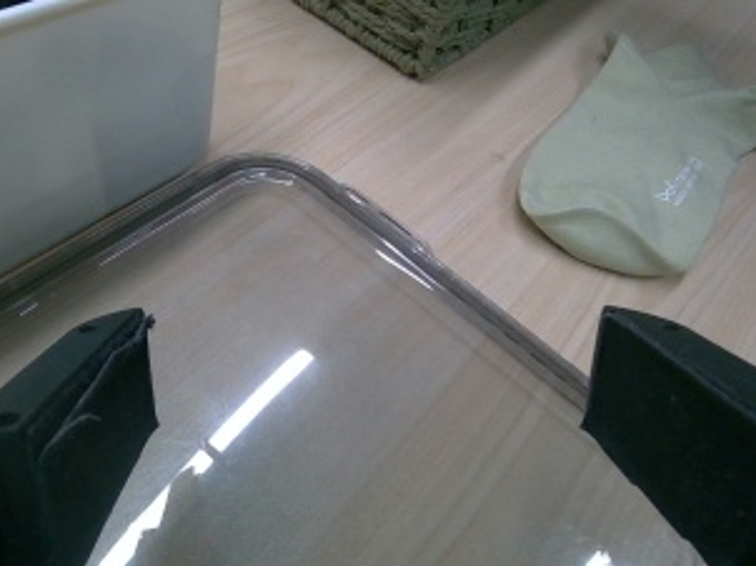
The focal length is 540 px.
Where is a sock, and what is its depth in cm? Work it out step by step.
Location: (649, 176)
Endpoints: (571, 102), (721, 207)
Apparent span = √((721 - 571)² + (207 - 102)²) = 183 px
True span ≈ 7.9 cm
Depth = focal length · true span / apparent span = 540 · 7.9 / 183 = 23.3 cm
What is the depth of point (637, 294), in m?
0.20
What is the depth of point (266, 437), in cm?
14.6
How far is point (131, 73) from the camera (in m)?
0.14
